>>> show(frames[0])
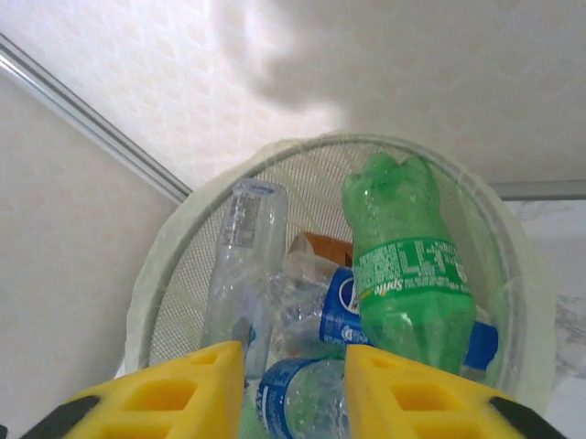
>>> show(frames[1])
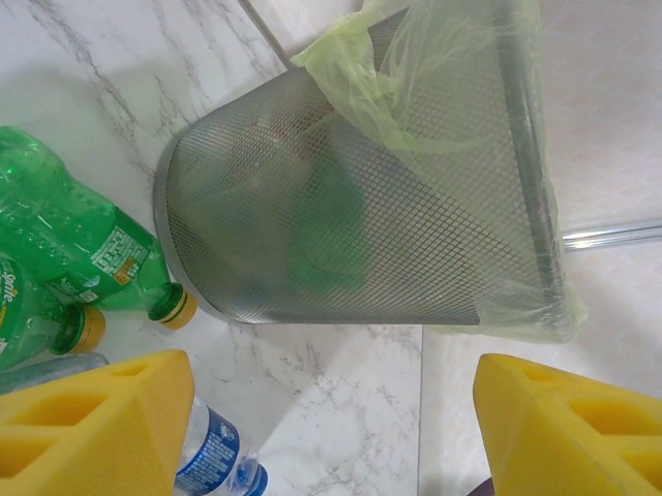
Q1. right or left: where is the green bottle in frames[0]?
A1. Right

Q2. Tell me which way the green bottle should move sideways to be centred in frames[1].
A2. Right

